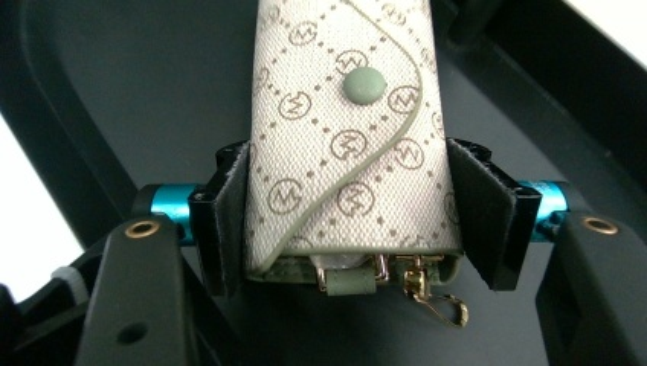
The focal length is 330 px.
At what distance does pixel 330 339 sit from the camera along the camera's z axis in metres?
0.099

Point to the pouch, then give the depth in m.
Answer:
(344, 130), 0.084 m

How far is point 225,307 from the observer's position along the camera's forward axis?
0.095 metres

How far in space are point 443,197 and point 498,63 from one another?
80 millimetres

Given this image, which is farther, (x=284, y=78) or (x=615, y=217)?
(x=615, y=217)

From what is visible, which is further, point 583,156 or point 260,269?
point 583,156

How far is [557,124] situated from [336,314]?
0.358 ft

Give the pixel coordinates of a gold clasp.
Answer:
(426, 293)

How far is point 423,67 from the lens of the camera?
9.2cm

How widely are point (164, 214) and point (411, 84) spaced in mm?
70

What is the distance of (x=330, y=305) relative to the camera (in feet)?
0.334

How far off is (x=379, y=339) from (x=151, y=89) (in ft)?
0.379

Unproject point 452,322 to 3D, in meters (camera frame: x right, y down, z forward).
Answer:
(0.040, 0.043, 0.102)

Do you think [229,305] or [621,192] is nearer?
[229,305]

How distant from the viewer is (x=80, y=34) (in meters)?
0.126

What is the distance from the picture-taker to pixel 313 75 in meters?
0.090

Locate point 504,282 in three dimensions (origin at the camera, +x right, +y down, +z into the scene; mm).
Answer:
(40, 22, 73)

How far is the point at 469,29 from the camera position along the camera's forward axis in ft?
0.423

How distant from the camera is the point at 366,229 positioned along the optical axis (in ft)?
0.256
